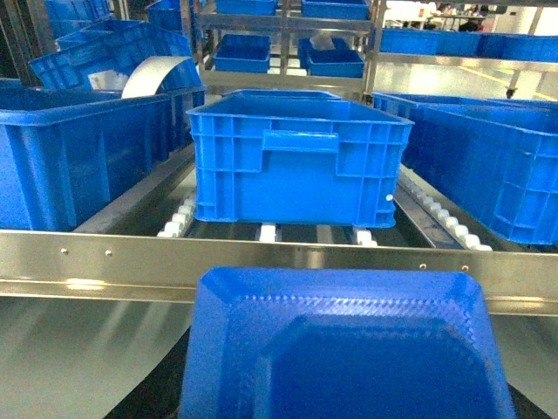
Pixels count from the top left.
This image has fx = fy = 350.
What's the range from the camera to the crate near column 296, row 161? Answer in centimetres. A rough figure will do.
49

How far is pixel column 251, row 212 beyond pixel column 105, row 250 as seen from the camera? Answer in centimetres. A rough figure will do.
8

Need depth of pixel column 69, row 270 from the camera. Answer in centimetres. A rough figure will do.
46

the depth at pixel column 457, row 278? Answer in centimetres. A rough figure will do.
8

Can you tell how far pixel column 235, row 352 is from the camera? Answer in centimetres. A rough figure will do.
7

